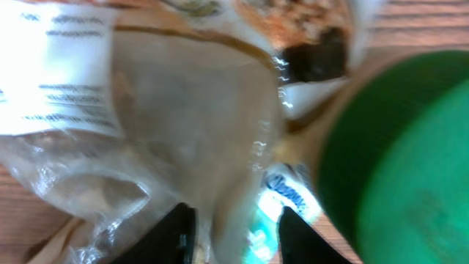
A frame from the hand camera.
Test item: indicate whether the white barcode label located at 56,46 is located left or right of the gripper.
[A] right
[B] left
B
How much does the wrist need to advance for the fingertips to be even with the white barcode label located at 56,46?
[A] 27 millimetres
[B] 50 millimetres
A
How far must the end effector travel sideways and vertically to aim directly at the green cap located at 419,161?
[A] left by 41 millimetres, down by 44 millimetres
[B] right by 41 millimetres, up by 44 millimetres
[C] left by 41 millimetres, up by 44 millimetres
[D] right by 41 millimetres, down by 44 millimetres
B
